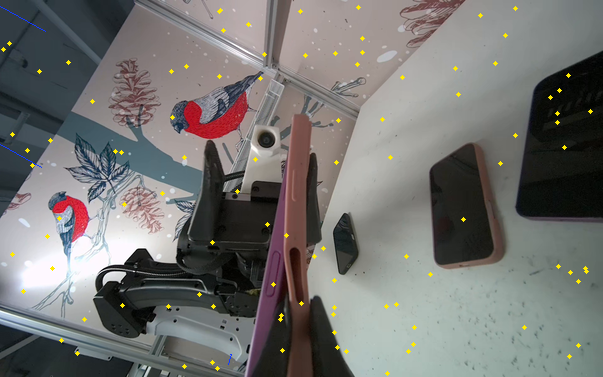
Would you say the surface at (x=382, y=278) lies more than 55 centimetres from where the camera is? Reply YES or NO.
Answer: NO
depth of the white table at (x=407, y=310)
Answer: 28.9 centimetres
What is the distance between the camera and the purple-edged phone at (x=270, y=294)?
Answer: 9.3 centimetres
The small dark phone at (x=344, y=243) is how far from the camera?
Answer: 51.8 centimetres
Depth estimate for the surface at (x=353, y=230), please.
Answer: 52.8 centimetres
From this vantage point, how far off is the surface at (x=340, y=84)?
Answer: 82.5 centimetres
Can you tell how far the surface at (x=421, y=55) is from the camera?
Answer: 53.7 centimetres
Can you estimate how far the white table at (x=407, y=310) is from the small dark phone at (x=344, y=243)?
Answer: 23.3 centimetres
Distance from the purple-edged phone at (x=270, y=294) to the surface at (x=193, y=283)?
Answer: 27.9 centimetres
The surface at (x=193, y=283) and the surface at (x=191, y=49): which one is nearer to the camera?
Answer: the surface at (x=193, y=283)
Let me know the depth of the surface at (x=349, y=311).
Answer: 41.4 centimetres
